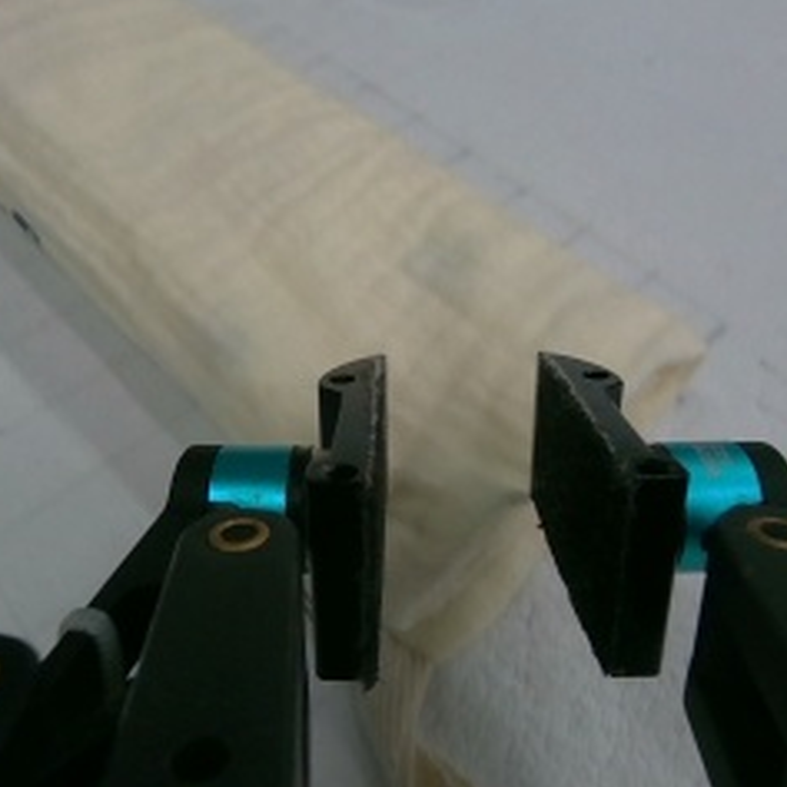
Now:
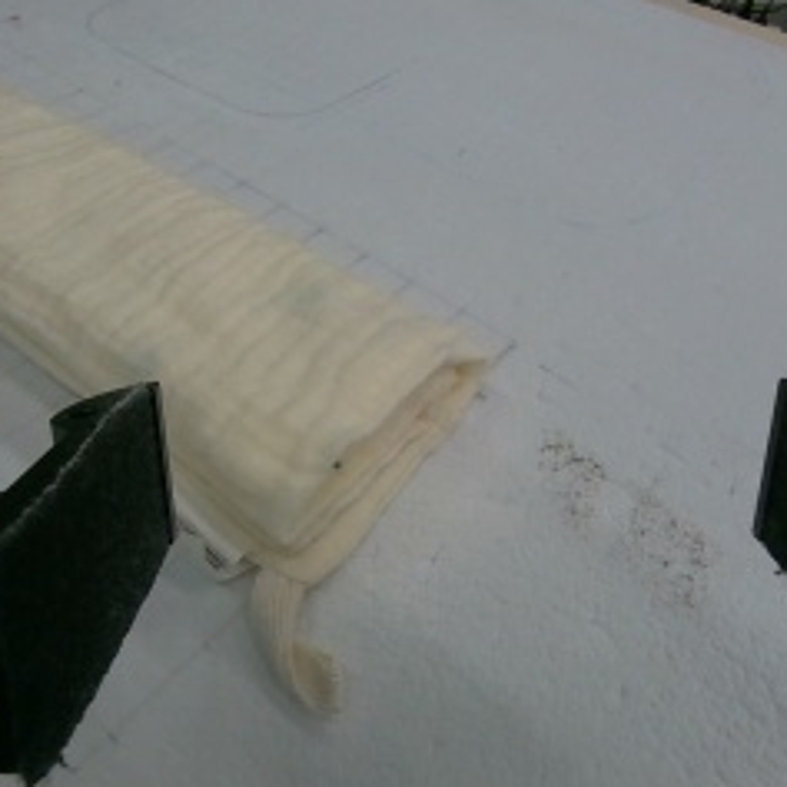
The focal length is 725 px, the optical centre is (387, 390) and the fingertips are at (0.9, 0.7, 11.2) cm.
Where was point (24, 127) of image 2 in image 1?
out of view
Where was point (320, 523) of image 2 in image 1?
[466, 576]
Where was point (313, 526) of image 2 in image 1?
[458, 580]
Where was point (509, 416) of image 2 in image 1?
[718, 430]
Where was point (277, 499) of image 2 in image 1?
[414, 547]
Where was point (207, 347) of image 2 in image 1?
[312, 332]
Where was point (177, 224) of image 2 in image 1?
[285, 136]
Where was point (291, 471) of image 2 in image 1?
[434, 508]
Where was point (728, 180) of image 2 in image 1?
out of view
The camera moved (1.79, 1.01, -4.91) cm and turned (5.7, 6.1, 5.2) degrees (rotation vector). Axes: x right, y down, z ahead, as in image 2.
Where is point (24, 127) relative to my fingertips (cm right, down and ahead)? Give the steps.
Same point in image 1: out of view, so can't triangulate
Depth by eye ≈ 23.7 cm
Right of the camera ≈ -12.0 cm
Down from the camera ≈ -8.7 cm
From the fingertips = (right, down, depth) - fingertips = (-12.0, -8.7, 23.7) - (0.9, 0.7, 11.2) = (-12.9, -9.4, 12.5) cm
Between the fingers? no
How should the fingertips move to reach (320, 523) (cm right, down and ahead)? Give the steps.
Same point in image 1: (466, 576)
Lens distortion: small
Corrected for the turn = (466, 576) rotated by (-5.7, -6.1, -5.2) degrees = (410, 649)
Parallax in y = 649 - 523 = 126 px
Pixels from centre = 649 - 390 = 259 px
Depth = (focal length × move down - pixels from centre × move ahead) / parallax = (725 × 1.01 - 259 × (-4.91)) / 126 = (732.25 - (-1271.69)) / 126 = 2003.94 / 126 = 15.9 cm
Right of the camera = (x - centre x) × depth / focal length = (320 - 387) × 15.9 / 725 = -1.5 cm
Down from the camera = (y - centre y) × depth / focal length = (523 - 390) × 15.9 / 725 = 2.9 cm
From the fingertips = (right, down, depth) - fingertips = (-1.5, 2.9, 15.9) - (0.9, 0.7, 11.2) = (-2.4, 2.2, 4.7) cm
Between the fingers? no
